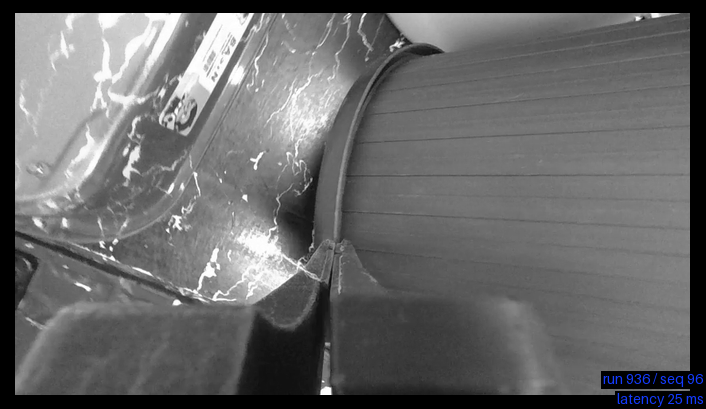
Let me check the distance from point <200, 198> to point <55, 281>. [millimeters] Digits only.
140
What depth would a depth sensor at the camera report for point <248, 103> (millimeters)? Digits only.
299
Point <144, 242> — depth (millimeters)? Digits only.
297
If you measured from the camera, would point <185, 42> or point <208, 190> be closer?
point <185, 42>
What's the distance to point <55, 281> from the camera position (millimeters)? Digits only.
292
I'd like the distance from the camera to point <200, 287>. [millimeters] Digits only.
309
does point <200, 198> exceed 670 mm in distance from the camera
no
